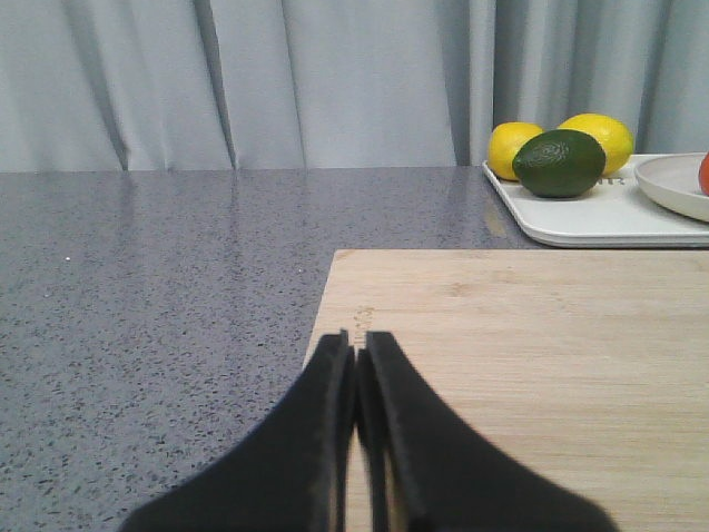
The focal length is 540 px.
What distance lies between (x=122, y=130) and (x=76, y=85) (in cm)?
7.1

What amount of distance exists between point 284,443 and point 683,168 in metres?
0.620

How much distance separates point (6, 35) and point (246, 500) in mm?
740

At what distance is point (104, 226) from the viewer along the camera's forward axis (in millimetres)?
504

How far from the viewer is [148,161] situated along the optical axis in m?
0.685

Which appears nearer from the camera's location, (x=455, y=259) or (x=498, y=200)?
(x=455, y=259)

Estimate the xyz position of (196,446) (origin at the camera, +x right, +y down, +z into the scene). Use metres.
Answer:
(-0.066, 0.075, 0.234)

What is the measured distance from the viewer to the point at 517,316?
0.969 feet

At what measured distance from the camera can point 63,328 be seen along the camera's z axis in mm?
332

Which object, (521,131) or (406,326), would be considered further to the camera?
(521,131)

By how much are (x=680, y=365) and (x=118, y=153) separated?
648 millimetres

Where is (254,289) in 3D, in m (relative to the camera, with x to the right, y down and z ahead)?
(-0.068, 0.016, 0.370)

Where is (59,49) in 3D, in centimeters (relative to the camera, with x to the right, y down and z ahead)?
(-34.2, -25.1, 62.8)

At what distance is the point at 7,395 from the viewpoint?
0.892ft

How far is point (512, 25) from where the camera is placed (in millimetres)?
633

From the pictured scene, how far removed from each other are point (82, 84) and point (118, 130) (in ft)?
0.210

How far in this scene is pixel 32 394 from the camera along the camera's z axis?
27.2 cm

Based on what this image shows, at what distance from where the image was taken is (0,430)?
0.249m

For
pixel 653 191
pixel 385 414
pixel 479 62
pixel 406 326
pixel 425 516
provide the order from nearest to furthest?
pixel 425 516 → pixel 385 414 → pixel 406 326 → pixel 653 191 → pixel 479 62

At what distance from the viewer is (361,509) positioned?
17.8cm

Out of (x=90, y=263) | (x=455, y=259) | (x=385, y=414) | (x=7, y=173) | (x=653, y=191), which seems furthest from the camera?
(x=7, y=173)

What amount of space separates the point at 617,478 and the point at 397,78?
53.4 centimetres

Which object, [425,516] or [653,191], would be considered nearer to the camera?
[425,516]
